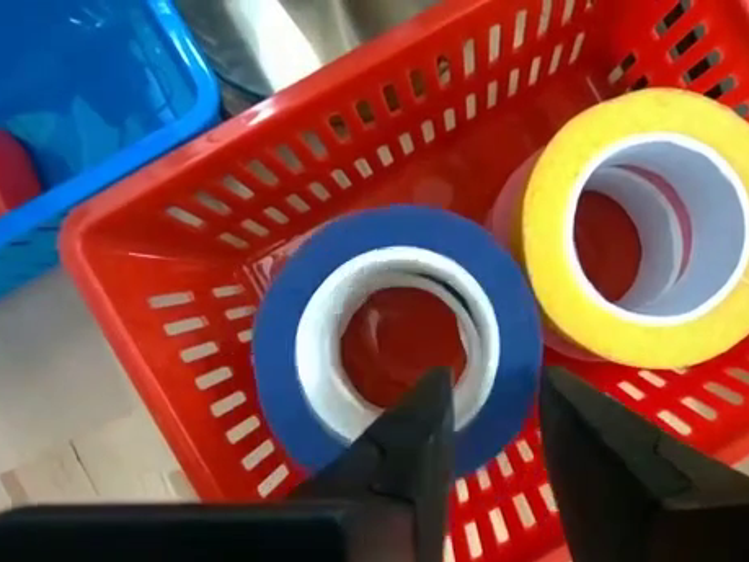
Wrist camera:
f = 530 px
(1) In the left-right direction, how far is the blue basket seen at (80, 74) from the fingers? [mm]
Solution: left 124 mm
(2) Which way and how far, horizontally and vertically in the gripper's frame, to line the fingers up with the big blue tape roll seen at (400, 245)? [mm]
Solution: left 22 mm; up 26 mm
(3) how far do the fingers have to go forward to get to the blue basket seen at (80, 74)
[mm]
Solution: 76 mm
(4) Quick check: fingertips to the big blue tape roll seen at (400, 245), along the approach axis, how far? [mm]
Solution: 14 mm
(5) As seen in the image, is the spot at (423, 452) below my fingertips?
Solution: yes
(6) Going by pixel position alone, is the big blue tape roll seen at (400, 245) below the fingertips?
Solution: no
